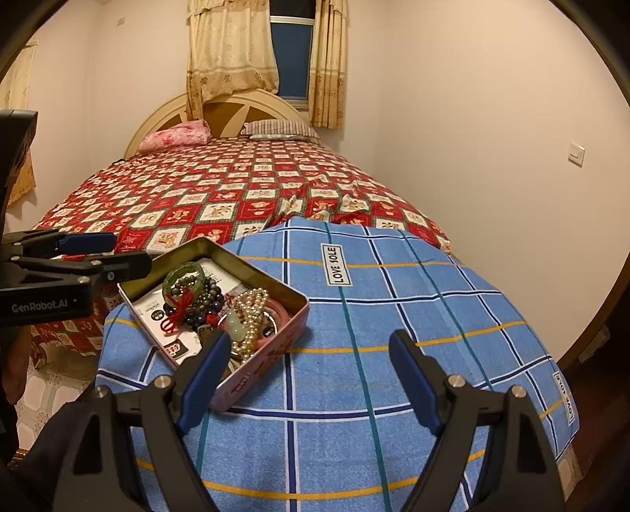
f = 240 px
The actual distance between the blue plaid cloth at pixel (393, 315) and pixel (119, 144) is close to 105.6 in.
The depth at pixel (160, 91) is 57.4 in.
Comparing how far the cream wall at pixel (492, 157) and the red knotted tassel at pixel (177, 311) are from the camera, the nearer is the red knotted tassel.
The open pink tin at pixel (271, 347) sits 8.5 in from the camera.
The blue plaid cloth at pixel (393, 315) lies at roughly 12.0 in from the camera.
The camera is separated from pixel (119, 144) by 62.6 in.
